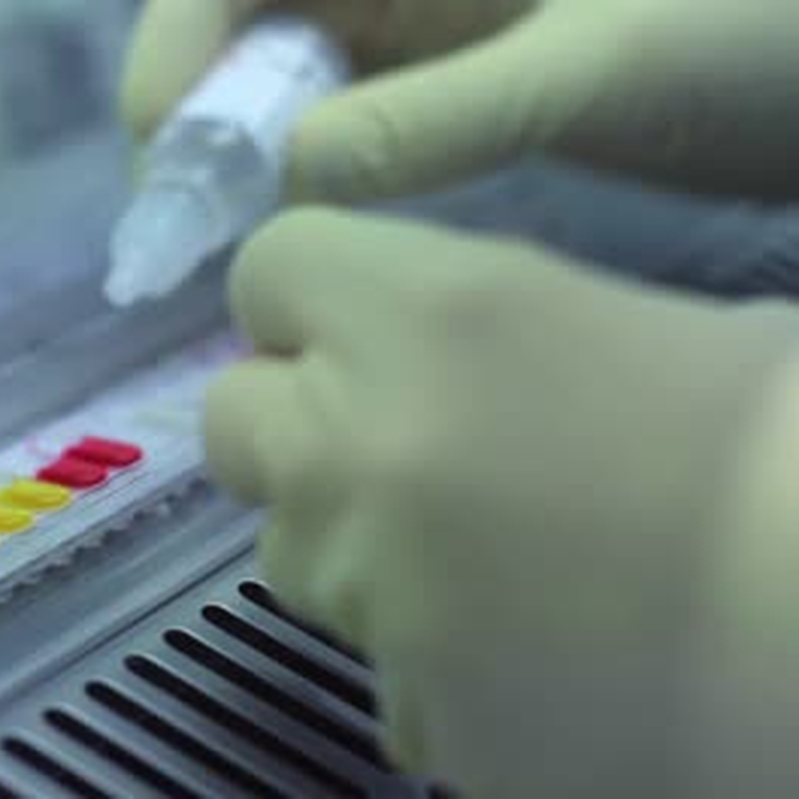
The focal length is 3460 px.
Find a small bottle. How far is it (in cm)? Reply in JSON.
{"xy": [222, 158], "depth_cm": 54.1}
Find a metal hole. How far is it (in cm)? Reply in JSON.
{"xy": [276, 697], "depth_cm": 48.6}
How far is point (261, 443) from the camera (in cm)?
46.6
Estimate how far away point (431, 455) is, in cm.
43.7
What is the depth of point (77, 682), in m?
0.48
